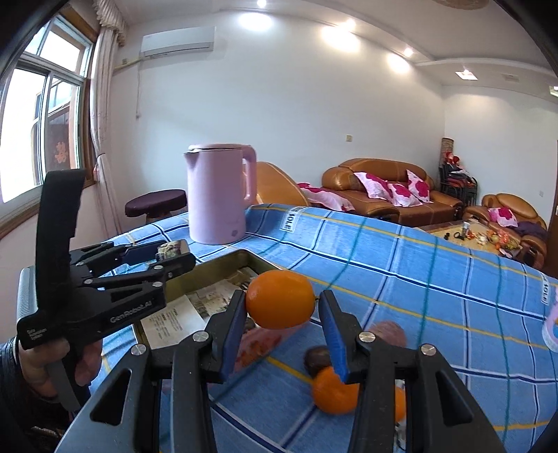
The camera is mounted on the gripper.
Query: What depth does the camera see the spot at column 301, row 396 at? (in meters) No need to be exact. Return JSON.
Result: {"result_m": 0.16}
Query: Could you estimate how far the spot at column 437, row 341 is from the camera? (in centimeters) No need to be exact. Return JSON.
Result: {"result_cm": 20}
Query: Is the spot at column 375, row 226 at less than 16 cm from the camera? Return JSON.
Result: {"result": false}
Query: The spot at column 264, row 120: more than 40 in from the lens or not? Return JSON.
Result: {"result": true}
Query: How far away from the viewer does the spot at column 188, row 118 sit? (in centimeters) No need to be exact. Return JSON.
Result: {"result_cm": 178}
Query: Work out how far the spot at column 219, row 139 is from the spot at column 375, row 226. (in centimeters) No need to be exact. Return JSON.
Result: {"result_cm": 207}
